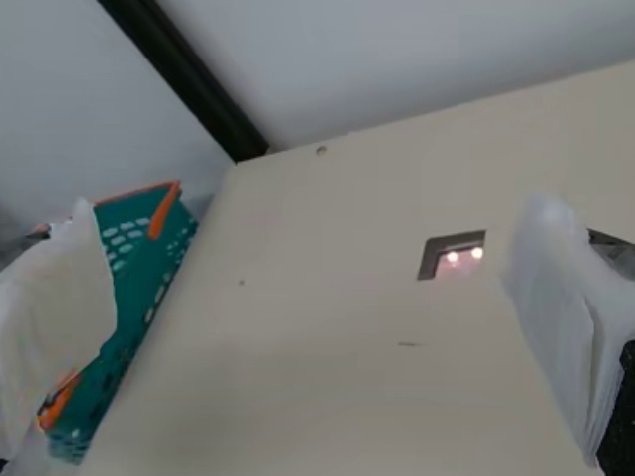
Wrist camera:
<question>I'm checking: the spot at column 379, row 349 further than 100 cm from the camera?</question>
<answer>no</answer>
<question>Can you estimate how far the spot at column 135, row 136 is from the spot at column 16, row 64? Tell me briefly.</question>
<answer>Straight line: 19.7 cm.</answer>
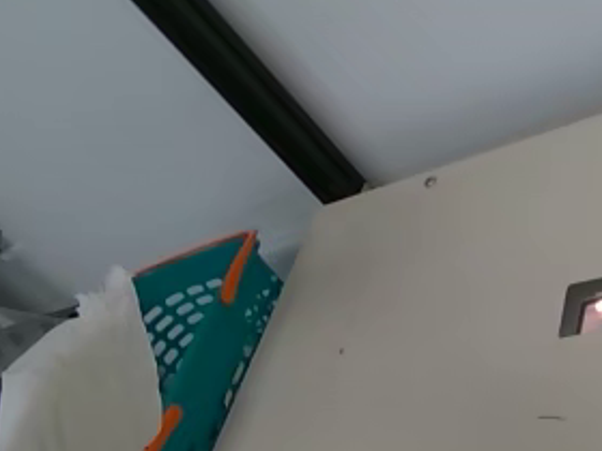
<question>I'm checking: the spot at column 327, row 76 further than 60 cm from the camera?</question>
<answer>yes</answer>
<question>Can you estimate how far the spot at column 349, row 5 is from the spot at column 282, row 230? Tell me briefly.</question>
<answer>Straight line: 35.8 cm.</answer>
